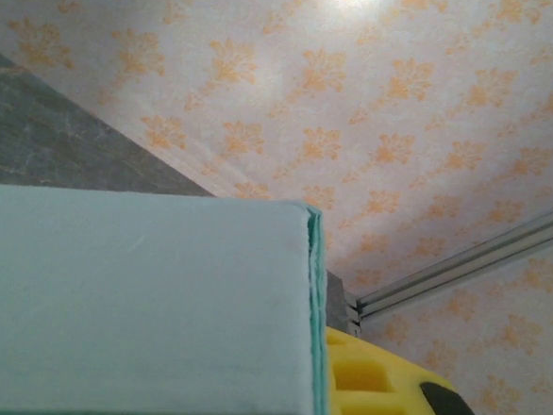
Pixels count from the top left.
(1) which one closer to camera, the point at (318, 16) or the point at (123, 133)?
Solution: the point at (318, 16)
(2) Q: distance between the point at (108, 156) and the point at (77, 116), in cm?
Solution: 5.3 cm
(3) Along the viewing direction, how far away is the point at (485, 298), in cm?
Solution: 57.1 cm
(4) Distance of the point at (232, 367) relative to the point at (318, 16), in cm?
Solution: 36.5 cm
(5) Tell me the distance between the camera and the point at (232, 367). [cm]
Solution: 5.3 cm
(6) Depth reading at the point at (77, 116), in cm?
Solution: 40.5 cm
